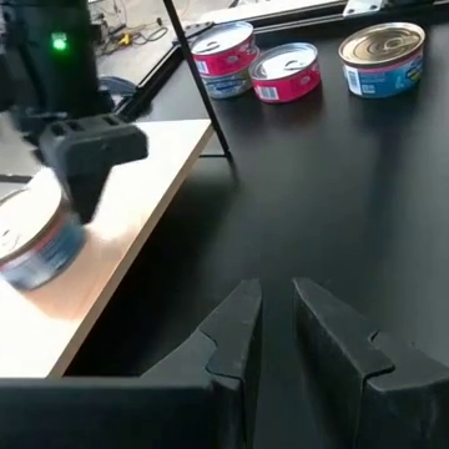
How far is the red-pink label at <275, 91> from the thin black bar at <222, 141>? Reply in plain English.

The estimated distance from the thin black bar at <222, 141> to the red-pink label at <275, 91> is 10.6 cm.

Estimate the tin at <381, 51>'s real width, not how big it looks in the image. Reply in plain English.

Measured across, the tin at <381, 51> comes to 8.2 cm.

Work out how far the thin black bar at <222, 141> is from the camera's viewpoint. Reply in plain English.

The image puts the thin black bar at <222, 141> at a depth of 44.1 cm.

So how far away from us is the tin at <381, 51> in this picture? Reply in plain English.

Relative to the camera, the tin at <381, 51> sits at a depth of 42.8 cm.

